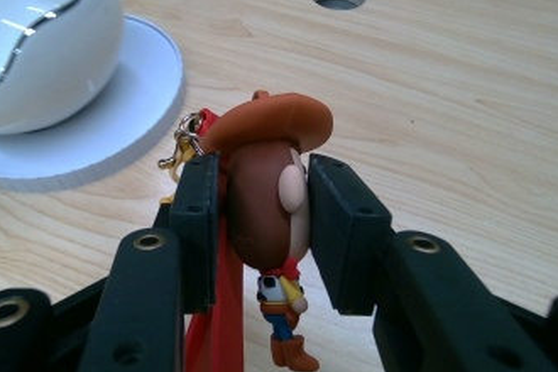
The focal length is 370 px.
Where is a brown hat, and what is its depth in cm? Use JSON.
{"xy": [286, 117], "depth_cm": 9.6}
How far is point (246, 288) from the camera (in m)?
0.183
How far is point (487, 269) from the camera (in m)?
0.186
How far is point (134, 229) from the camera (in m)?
0.205
